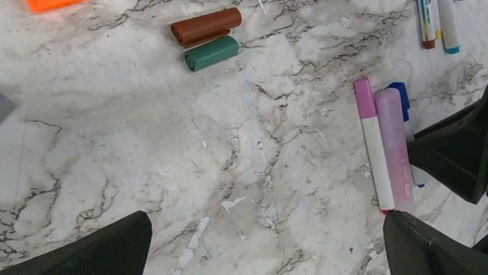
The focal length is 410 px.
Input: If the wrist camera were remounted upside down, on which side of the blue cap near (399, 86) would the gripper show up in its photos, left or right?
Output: right
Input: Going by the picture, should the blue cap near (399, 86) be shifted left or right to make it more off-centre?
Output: right
